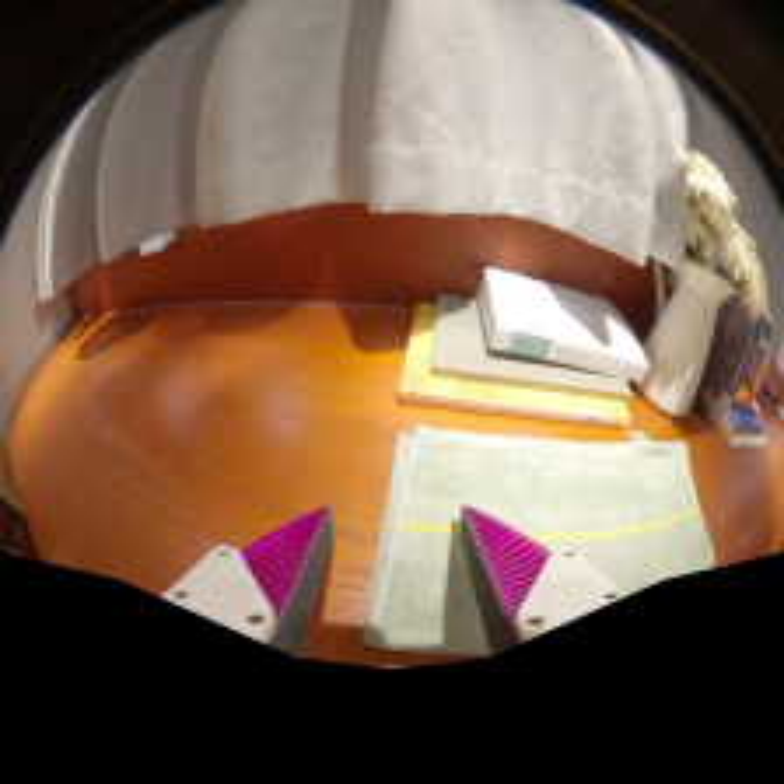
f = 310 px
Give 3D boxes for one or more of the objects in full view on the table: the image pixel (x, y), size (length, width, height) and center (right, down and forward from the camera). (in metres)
yellow book: [418, 383]; [0.276, 0.183, 0.020]; [0.155, -0.035, 0.351] m

